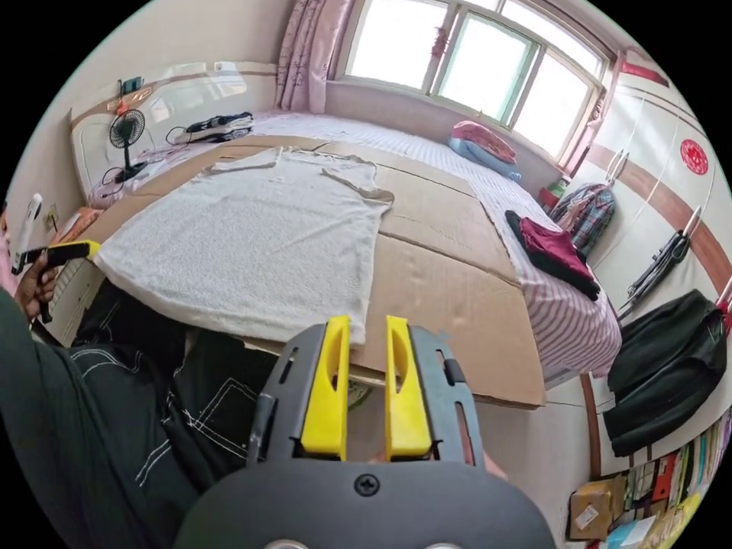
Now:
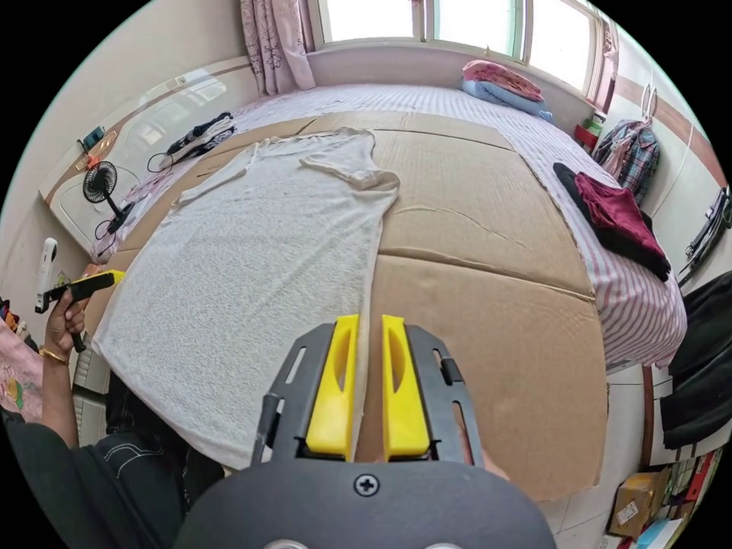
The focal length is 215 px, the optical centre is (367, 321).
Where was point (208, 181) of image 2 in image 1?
[239, 162]
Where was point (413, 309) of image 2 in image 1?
[399, 262]
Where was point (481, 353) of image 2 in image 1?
[441, 291]
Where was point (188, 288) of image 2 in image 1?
[227, 223]
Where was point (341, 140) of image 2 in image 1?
[351, 164]
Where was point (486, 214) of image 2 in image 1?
[447, 229]
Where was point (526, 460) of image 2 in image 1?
[478, 358]
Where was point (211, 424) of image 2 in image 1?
[243, 304]
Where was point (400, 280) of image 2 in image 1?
[391, 248]
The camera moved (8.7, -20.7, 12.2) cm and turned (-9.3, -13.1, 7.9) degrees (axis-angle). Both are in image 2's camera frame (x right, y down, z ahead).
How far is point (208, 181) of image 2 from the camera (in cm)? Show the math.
In image 1: (239, 162)
Lens distortion: too large to triangulate
Estimated depth: about 56.1 cm
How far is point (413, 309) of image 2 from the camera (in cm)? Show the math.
In image 1: (399, 262)
Lens distortion: small
Corrected for the turn = (399, 262) rotated by (9.3, 13.1, -7.9) degrees = (443, 209)
Parallax in y = 209 - 309 = -100 px
Pixels from centre = 209 - 321 = -112 px
Depth = (focal length * move down - pixels from centre * move ahead) / parallax = (215 * (-20.7) - (-112) * 12.2) / (-100) = (-4450.5 - (-1366.4)) / (-100) = -3084.1 / (-100) = 30.8 cm
